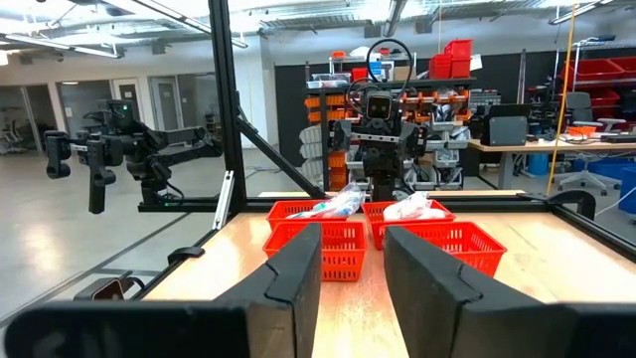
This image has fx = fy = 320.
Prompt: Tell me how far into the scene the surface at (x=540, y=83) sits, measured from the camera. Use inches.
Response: 175.3in

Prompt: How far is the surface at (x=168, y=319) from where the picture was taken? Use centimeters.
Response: 3.5cm

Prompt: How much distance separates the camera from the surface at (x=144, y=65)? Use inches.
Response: 194.0in

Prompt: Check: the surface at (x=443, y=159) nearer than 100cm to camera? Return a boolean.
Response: false

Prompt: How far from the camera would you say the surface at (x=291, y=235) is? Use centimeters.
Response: 56.1cm

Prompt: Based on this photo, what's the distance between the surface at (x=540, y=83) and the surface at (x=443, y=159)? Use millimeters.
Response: 3375mm

